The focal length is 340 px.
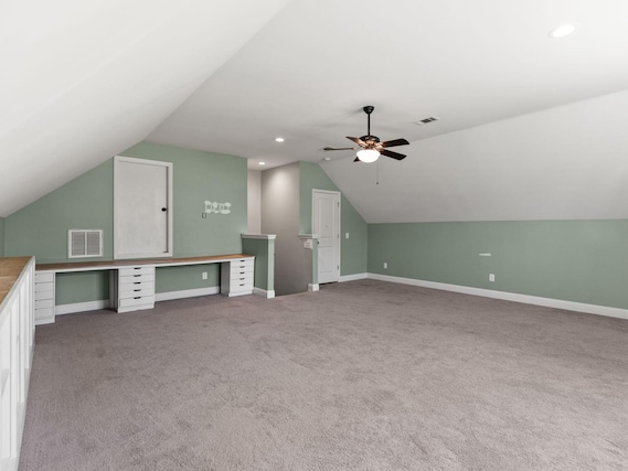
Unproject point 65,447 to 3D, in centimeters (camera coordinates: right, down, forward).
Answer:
(-140, 120, 197)

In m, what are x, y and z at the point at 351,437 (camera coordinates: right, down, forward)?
(0.23, 1.21, 2.03)

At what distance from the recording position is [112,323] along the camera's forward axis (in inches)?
175

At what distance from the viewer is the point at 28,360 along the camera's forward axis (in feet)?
8.83

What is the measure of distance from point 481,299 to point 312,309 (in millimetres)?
3073

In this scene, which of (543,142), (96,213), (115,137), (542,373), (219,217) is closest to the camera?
(542,373)

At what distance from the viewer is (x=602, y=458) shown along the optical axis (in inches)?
71.8

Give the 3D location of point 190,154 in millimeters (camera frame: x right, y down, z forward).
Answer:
(-2181, -1427, 6093)

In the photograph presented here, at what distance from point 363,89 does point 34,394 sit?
12.7ft

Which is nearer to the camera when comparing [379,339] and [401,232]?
[379,339]

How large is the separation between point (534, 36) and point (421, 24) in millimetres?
913

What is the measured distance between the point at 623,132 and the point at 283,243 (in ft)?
18.9

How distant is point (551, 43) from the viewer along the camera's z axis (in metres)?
2.62

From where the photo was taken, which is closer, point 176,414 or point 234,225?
point 176,414

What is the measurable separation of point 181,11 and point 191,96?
235cm

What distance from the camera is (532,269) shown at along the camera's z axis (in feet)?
18.5

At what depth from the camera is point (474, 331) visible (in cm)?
414

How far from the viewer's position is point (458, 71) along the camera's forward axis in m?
3.11

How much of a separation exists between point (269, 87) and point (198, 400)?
295 centimetres

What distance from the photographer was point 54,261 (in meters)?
4.95

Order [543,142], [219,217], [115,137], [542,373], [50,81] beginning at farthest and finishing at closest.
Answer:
[219,217], [543,142], [115,137], [542,373], [50,81]

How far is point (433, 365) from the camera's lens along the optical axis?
309cm

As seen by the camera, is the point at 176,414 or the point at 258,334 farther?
the point at 258,334
